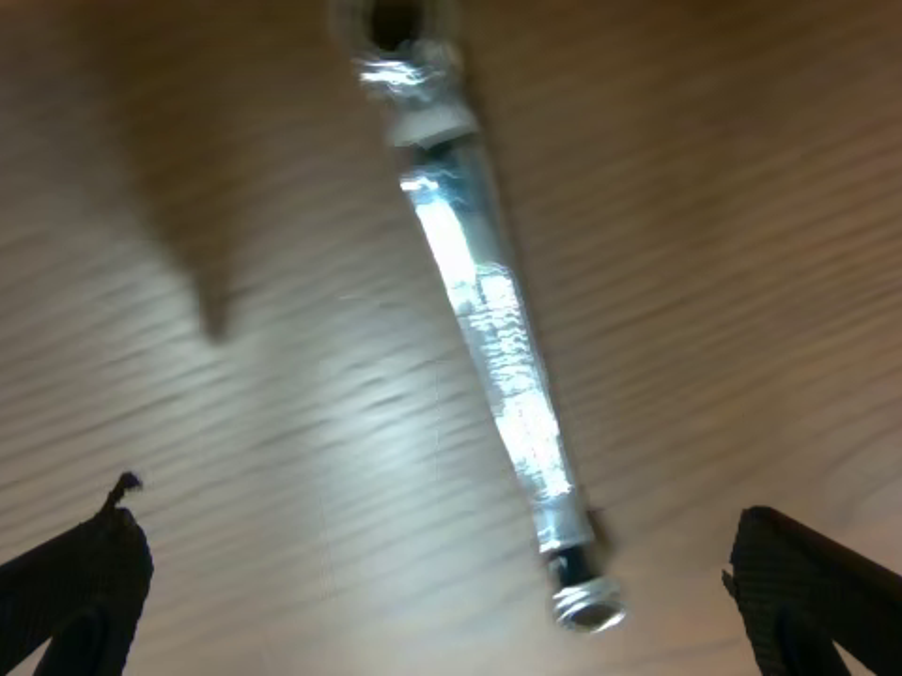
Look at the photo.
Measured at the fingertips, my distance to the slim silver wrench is 3.2 inches.
